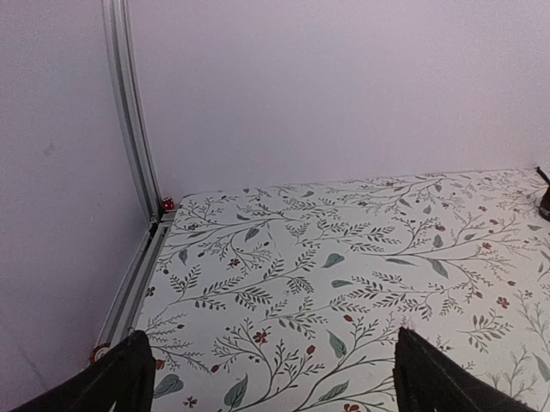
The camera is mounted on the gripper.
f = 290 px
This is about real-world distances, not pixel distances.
What's the spatial distance between the spot at (186,285) and the spot at (223,181)? -> approximately 23.3 centimetres
What's the spatial distance between the spot at (327,27) and the spot at (307,177)? -> approximately 25.6 centimetres
What's the spatial distance between the spot at (148,390) and the spot at (318,247)? -> approximately 29.1 centimetres
Depth reading at the spot at (66,213)? -> approximately 27.0 centimetres
Can you tell me whether the spot at (307,177) or the spot at (327,27) is closer to the camera? -> the spot at (327,27)
Let me know the depth of the spot at (318,247). -> approximately 35.7 centimetres
How far is the spot at (223,181) from me, looking through this camera? -> approximately 50.5 centimetres
Range to the spot at (186,285)? -> approximately 31.2 centimetres
